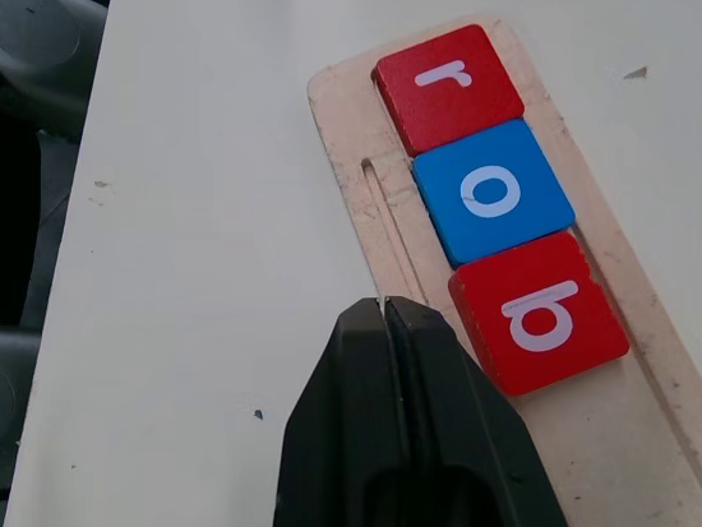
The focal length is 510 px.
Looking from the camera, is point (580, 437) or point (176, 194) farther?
point (176, 194)

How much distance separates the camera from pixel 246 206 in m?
0.14

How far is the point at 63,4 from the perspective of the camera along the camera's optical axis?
322 mm

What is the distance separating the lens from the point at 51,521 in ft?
0.42

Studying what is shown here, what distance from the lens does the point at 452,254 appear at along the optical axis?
0.12m

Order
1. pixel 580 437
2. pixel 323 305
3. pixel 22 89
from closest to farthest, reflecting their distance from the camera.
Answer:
pixel 580 437 < pixel 323 305 < pixel 22 89

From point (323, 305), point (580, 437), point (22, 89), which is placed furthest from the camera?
point (22, 89)

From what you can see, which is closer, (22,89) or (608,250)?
(608,250)

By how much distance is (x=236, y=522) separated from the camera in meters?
0.12

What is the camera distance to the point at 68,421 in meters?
0.13

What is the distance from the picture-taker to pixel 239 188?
14.8 centimetres

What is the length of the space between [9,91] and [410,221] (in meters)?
0.32

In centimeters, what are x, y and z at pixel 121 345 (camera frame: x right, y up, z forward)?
(-6.4, -2.3, 13.7)

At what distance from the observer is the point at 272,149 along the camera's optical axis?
0.492ft

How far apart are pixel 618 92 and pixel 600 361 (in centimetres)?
8.1

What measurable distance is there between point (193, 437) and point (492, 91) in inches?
4.58

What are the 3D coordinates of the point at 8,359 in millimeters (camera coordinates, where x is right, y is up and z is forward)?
(-200, -56, 283)

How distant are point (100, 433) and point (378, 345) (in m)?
0.10

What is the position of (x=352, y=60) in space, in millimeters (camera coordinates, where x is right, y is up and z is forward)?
(0, 58, 144)

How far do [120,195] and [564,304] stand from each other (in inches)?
5.10

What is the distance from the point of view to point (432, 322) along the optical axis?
7.9 centimetres

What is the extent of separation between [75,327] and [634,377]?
0.14m
